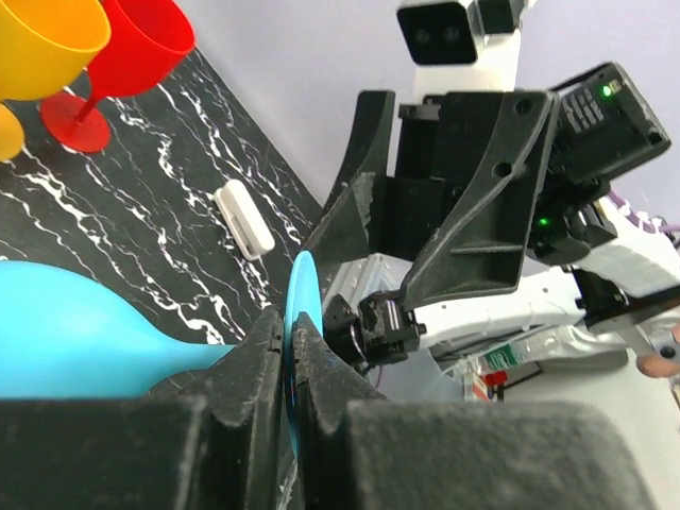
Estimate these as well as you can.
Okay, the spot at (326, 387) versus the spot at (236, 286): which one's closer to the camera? The spot at (326, 387)
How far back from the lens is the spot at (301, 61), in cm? 74.4 centimeters
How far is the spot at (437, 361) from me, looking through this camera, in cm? 94.1 centimeters
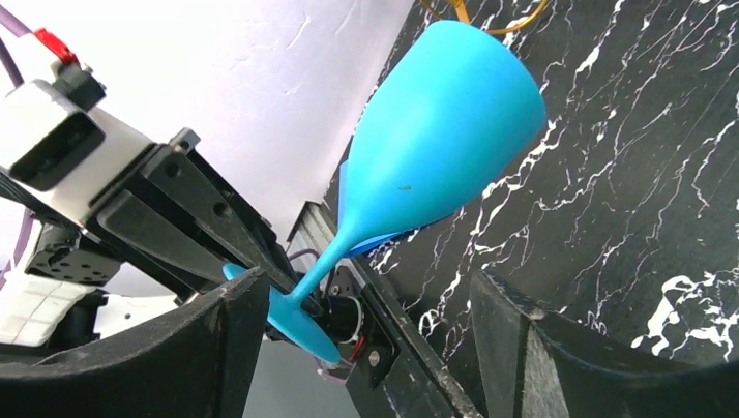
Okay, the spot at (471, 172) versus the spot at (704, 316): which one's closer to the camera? The spot at (471, 172)
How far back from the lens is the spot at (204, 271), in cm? 24.7 centimeters
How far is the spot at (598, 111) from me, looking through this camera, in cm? 40.7 centimeters
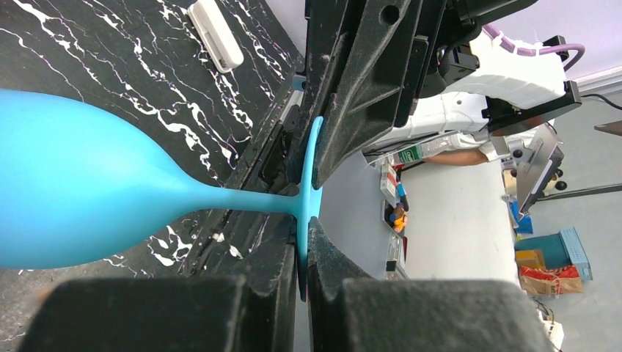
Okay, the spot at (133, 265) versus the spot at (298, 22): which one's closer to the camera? The spot at (133, 265)
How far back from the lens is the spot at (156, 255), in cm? 36.2 centimeters
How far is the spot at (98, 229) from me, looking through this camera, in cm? 11.9 centimeters
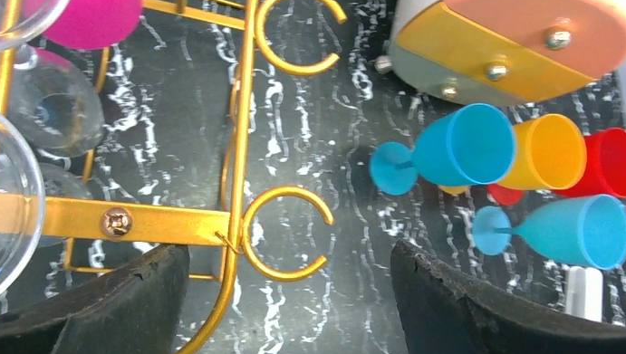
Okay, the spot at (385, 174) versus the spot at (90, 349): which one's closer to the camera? The spot at (90, 349)
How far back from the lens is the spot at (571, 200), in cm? 47.1 centimeters
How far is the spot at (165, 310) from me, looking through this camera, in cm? 11.6 centimeters
